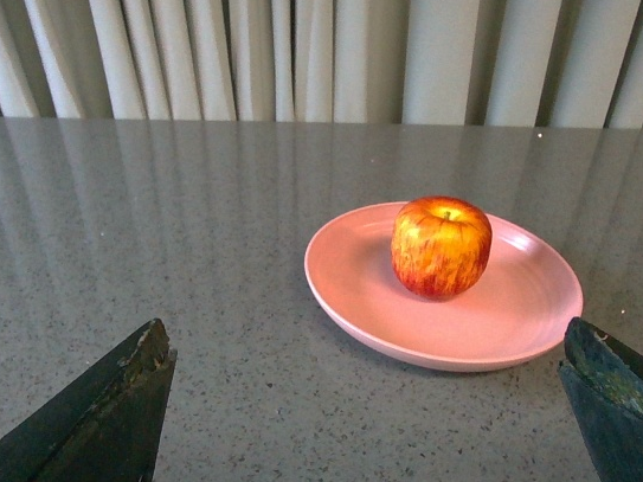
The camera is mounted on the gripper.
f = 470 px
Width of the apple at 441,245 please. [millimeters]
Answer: The span of the apple at 441,245 from edge to edge is 67 millimeters.
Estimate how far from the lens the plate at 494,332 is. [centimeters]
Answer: The plate at 494,332 is at a depth of 31.5 centimeters.
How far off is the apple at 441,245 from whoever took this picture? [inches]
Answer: The camera sees the apple at 441,245 at a depth of 12.1 inches.
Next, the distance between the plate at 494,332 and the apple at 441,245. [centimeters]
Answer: The real-world distance between the plate at 494,332 and the apple at 441,245 is approximately 7.0 centimeters.
